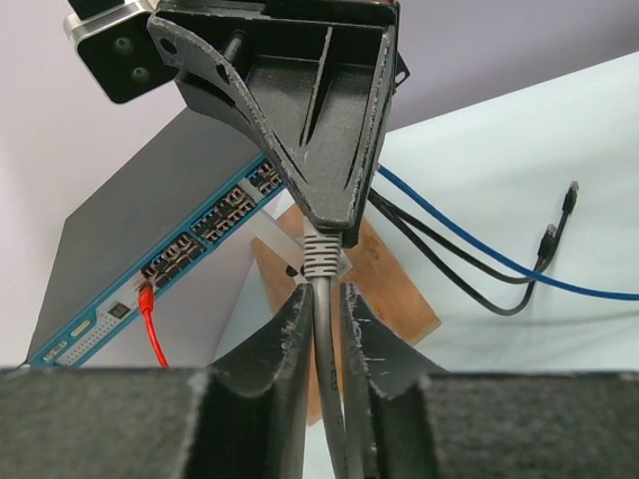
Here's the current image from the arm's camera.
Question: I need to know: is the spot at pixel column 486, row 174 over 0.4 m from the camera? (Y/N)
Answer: Y

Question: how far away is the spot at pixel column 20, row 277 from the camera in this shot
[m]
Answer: 0.615 m

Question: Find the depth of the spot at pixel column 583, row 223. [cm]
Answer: 49.7 cm

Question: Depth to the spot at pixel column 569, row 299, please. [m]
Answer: 0.458 m

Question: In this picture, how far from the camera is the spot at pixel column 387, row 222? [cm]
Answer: 70.5 cm

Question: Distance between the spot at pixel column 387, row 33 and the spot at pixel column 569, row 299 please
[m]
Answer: 0.400 m

